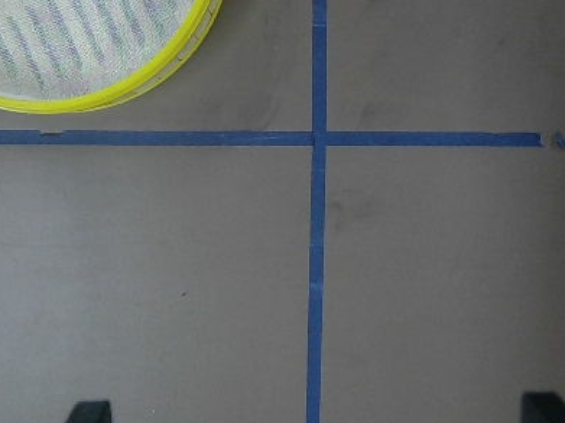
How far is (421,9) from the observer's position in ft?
1.46

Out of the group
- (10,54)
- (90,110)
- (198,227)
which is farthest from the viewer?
(198,227)

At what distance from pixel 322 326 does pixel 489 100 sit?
0.20m

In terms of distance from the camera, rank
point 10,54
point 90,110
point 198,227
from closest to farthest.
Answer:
point 10,54, point 90,110, point 198,227

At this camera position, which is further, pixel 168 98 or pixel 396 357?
pixel 396 357

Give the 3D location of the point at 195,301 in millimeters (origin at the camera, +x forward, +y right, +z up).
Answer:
(473, -61, -62)

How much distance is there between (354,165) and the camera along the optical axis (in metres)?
0.46

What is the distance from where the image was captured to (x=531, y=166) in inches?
18.43

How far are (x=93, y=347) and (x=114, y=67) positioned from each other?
7.83 inches

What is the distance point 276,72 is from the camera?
448mm

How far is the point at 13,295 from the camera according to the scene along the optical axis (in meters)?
0.47

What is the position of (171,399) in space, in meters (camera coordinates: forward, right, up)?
(0.485, -0.079, -0.133)

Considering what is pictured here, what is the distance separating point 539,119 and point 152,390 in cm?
33.1

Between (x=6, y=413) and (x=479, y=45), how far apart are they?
419 mm

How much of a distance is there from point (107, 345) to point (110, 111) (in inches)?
6.48

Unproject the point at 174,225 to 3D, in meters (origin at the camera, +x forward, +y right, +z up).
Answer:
(0.463, -0.075, -0.010)

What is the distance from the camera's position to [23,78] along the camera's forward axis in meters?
0.40

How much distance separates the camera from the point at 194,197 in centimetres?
46.0

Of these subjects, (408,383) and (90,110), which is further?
(408,383)

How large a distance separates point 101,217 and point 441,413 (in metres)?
0.28

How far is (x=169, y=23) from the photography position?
0.41 metres

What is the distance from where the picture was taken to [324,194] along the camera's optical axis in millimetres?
464

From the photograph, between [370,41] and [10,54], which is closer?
[10,54]
